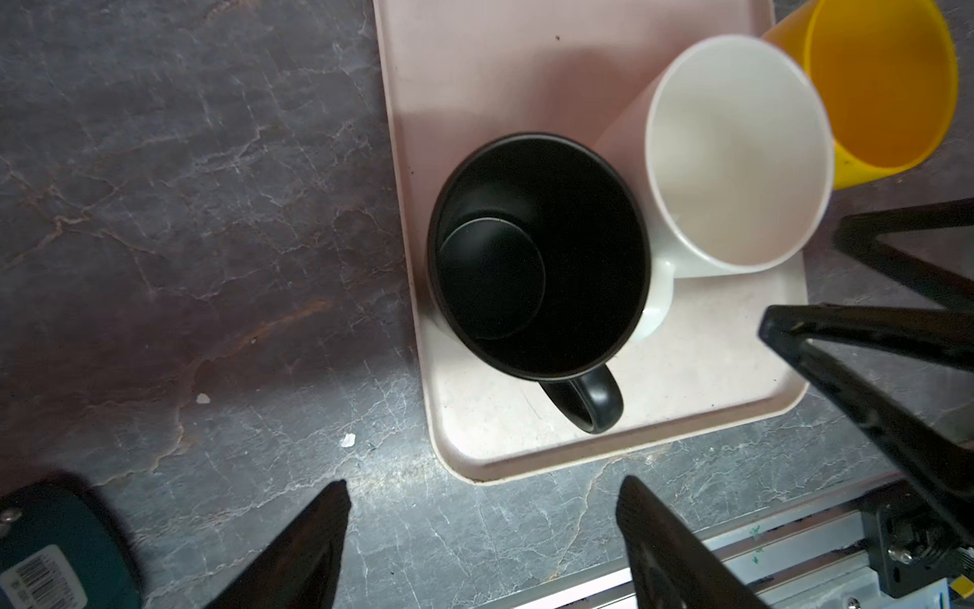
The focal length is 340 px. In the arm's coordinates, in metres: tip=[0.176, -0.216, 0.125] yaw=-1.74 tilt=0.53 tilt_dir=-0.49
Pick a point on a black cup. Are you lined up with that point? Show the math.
Black cup: at (538, 252)
Where the gripper would land: (446, 400)
Error right in the picture ≈ 0.052 m
Error up in the picture ≈ 0.082 m
Picture right, in the arm's axes = (cos(yaw), sin(yaw)) = (cos(-1.74), sin(-1.74)) = (-0.168, -0.986)
Picture up, in the arm's axes = (-sin(yaw), cos(yaw)) = (0.986, -0.168)
Move = error right * picture right + error up * picture up = 0.052 * (-0.168, -0.986) + 0.082 * (0.986, -0.168) = (0.072, -0.065) m
New position = tip + move = (0.176, -0.216) + (0.072, -0.065) = (0.248, -0.281) m
Distance to move = sqrt(0.072^2 + (-0.065)^2) = 0.097 m
Lined up (within 0.02 m)? 0.097 >= 0.02, so no
